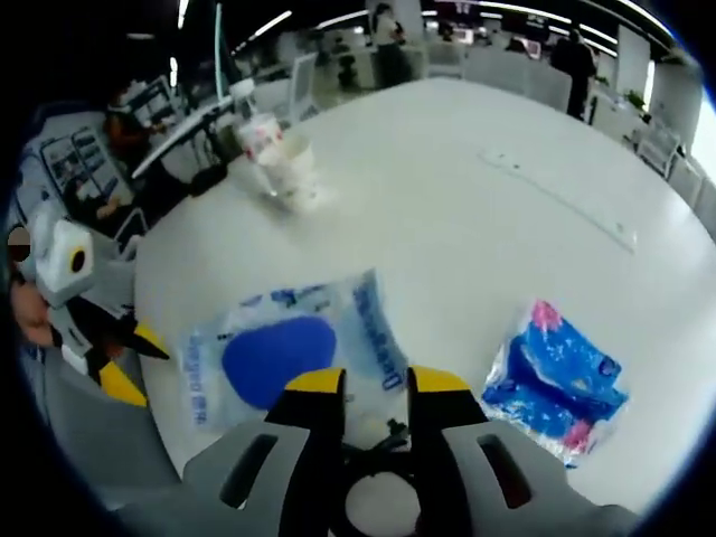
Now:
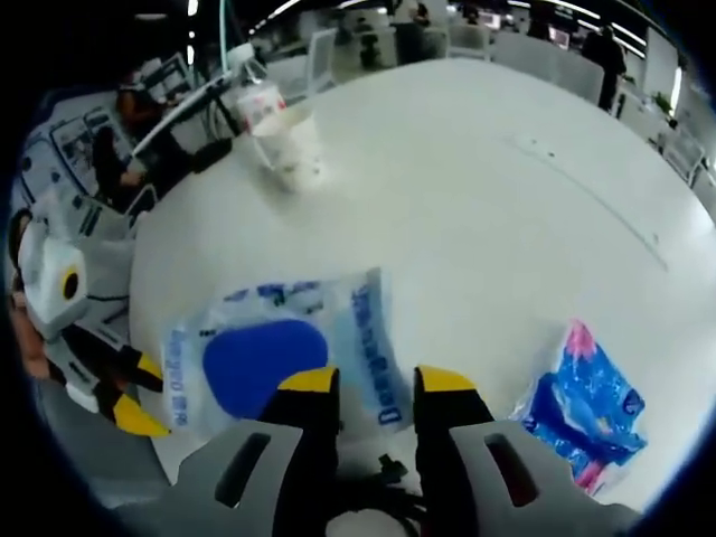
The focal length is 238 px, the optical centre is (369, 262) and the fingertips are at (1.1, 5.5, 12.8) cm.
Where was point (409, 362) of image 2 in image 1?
[405, 336]
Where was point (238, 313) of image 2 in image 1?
[254, 316]
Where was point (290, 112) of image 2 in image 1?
[288, 143]
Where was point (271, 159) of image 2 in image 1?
[274, 186]
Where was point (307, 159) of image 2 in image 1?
[305, 184]
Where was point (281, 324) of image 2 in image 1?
[294, 322]
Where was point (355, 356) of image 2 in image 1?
[359, 338]
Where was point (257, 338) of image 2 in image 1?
[273, 335]
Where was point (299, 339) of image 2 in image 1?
[310, 332]
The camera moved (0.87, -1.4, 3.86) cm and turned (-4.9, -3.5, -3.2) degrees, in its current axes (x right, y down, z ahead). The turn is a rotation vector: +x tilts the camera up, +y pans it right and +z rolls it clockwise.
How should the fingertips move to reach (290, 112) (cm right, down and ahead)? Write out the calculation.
Same point in image 1: (288, 143)
Lens distortion: too large to triangulate
Estimated depth ~ 21.0 cm
Right of the camera ~ -8.5 cm
Down from the camera ~ -16.2 cm
Offset = (right, down, depth) - fingertips = (-8.5, -16.2, 21.0) - (1.1, 5.5, 12.8) = (-9.6, -21.7, 8.2) cm
Would the fingertips close on that exact spot? no
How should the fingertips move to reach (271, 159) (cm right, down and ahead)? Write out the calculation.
Same point in image 1: (274, 186)
Lens distortion: too large to triangulate
Estimated depth ~ 20.5 cm
Right of the camera ~ -9.7 cm
Down from the camera ~ -10.2 cm
Offset = (right, down, depth) - fingertips = (-9.7, -10.2, 20.5) - (1.1, 5.5, 12.8) = (-10.8, -15.7, 7.7) cm
Would the fingertips close on that exact spot? no
